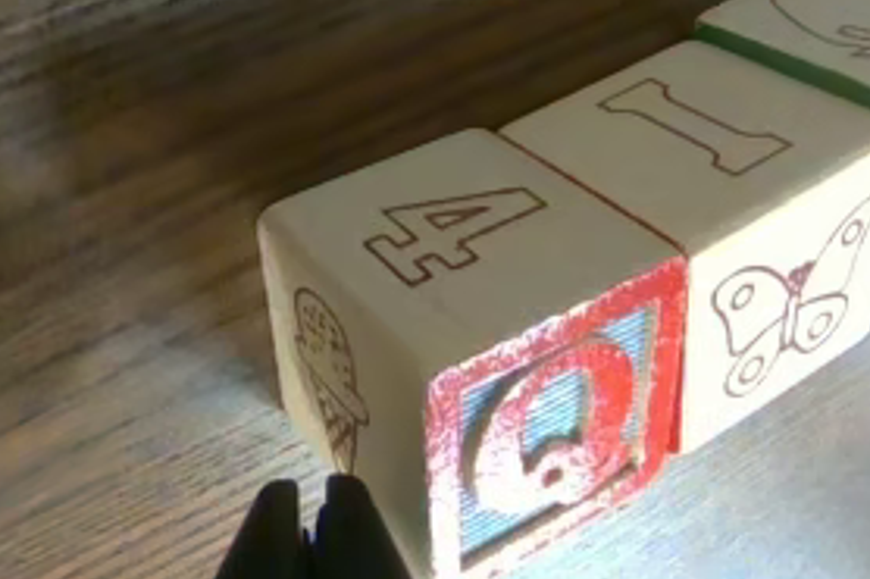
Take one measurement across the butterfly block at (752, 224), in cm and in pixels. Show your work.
Actual size ≈ 3.9 cm
Edge pixels: (659, 53), (825, 358)
Size in pixels = √((825 - 659)² + (358 - 53)²) = 347 px
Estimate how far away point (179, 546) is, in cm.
12.1
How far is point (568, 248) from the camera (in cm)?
9.3
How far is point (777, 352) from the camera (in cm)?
10.7
